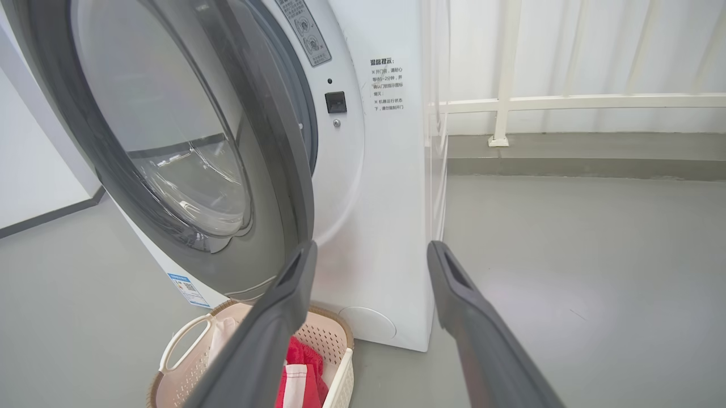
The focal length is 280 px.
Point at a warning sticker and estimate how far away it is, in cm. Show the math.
Position in the image: (387, 71)
Opposite edges: (371, 84), (403, 84)
Size in the image = 403 - 371 = 32 px
True size ≈ 3.2 cm
Distance from the camera = focal length * true size / size in the image = 280 * 3.2 / 32 = 28.0 cm
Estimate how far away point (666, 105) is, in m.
0.946
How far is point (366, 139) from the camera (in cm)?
31.7
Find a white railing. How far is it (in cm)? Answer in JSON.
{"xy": [505, 103], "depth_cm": 111.6}
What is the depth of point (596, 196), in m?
0.939
